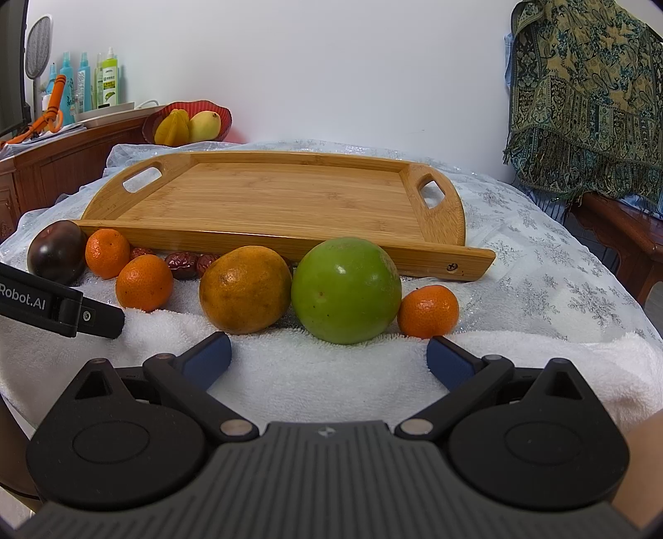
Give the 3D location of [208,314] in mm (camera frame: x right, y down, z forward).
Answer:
(-62, 26, 149)

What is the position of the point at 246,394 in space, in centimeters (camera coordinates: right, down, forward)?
(-3.5, 5.6, 12.2)

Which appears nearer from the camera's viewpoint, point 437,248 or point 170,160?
point 437,248

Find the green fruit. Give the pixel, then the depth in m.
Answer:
(346, 290), 0.138 m

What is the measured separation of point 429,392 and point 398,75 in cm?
72.5

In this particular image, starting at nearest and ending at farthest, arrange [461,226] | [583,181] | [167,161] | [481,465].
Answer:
[481,465] < [461,226] < [167,161] < [583,181]

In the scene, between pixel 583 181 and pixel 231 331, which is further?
pixel 583 181

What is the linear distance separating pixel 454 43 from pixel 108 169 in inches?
31.40

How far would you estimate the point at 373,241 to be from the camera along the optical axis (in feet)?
0.65

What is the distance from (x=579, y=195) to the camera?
496mm

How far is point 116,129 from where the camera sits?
50.3cm

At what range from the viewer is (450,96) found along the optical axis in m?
0.63

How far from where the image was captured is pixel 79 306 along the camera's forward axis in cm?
10.8

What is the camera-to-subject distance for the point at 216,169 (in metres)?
0.39

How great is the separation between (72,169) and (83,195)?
4.94 inches

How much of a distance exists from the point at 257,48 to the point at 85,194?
21.26 inches

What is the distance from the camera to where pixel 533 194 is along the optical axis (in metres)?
0.56

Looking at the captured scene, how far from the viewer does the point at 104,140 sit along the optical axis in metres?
0.48
